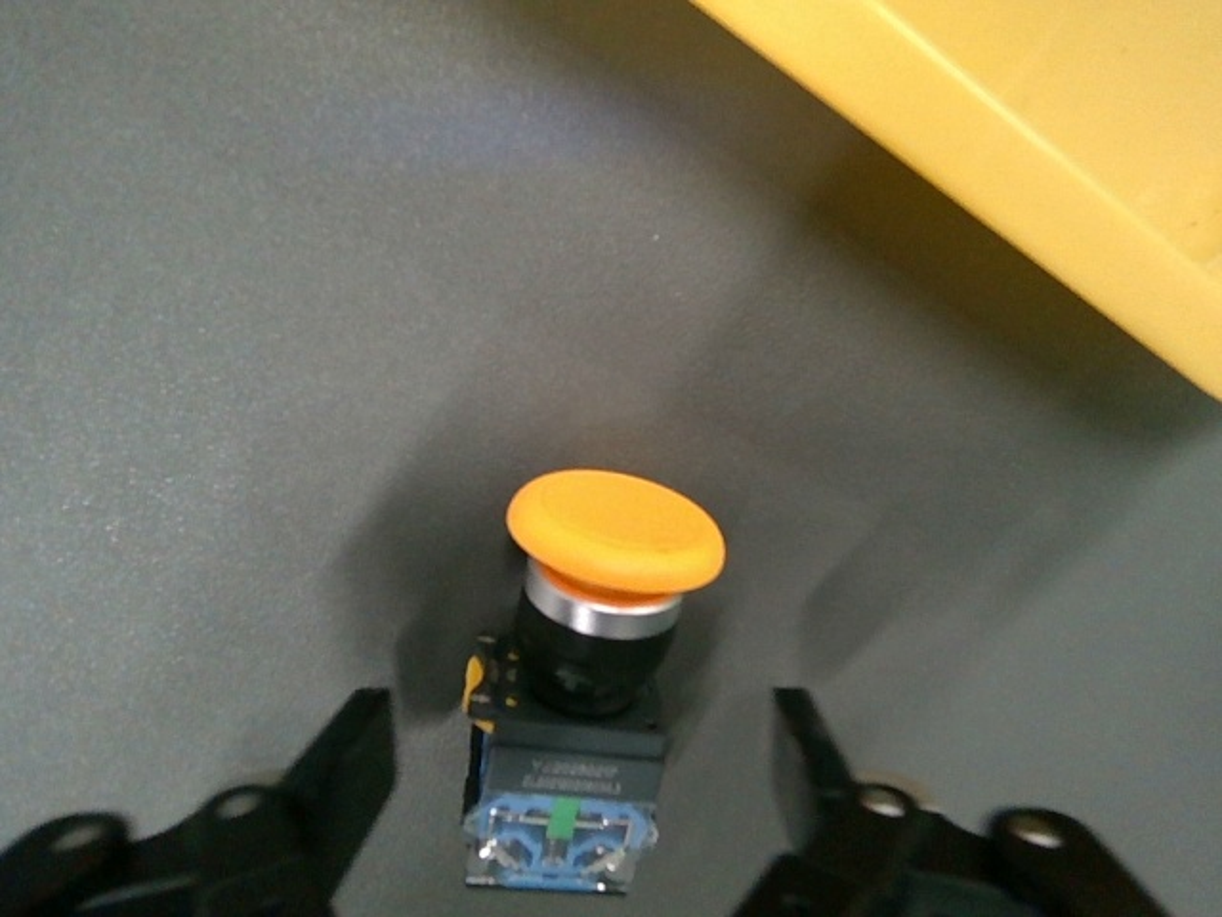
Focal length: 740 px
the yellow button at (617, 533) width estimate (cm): 3.8
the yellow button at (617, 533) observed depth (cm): 12.7
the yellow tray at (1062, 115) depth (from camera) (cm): 13.9
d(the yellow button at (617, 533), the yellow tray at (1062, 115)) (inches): 4.5
